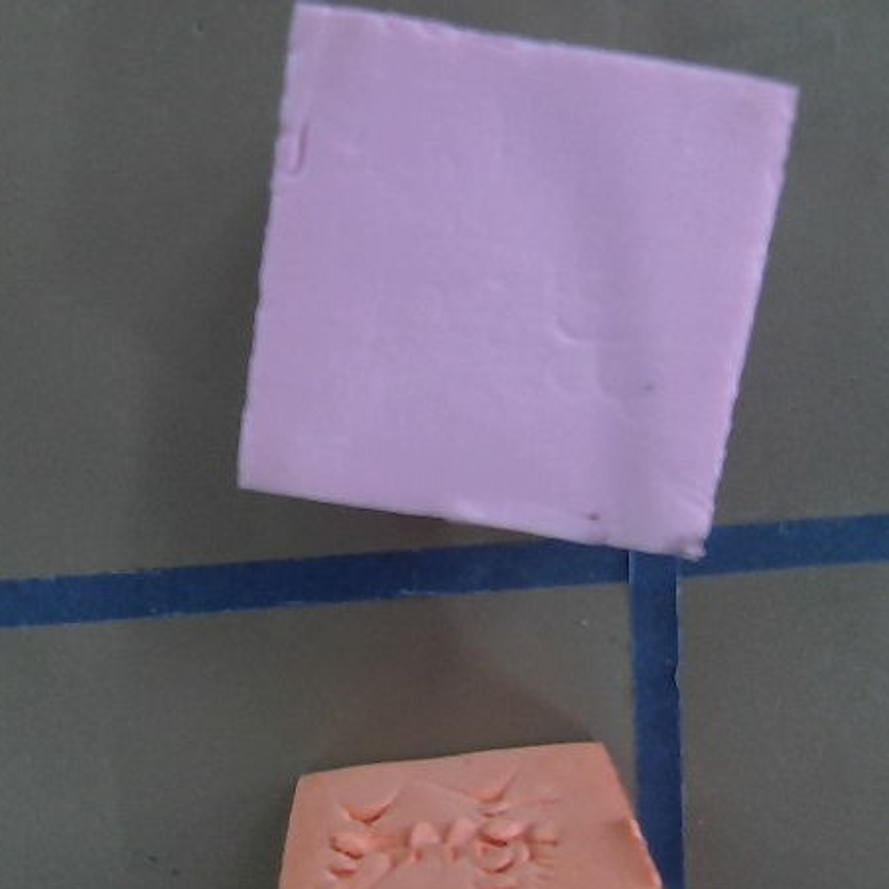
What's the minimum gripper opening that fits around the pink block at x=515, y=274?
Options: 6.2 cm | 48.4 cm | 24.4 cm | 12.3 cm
6.2 cm
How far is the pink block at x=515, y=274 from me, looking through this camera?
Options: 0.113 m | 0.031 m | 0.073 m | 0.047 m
0.113 m
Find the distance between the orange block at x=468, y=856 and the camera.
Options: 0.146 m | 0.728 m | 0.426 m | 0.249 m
0.146 m
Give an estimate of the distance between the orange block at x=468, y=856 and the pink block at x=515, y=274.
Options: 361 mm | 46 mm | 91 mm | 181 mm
91 mm
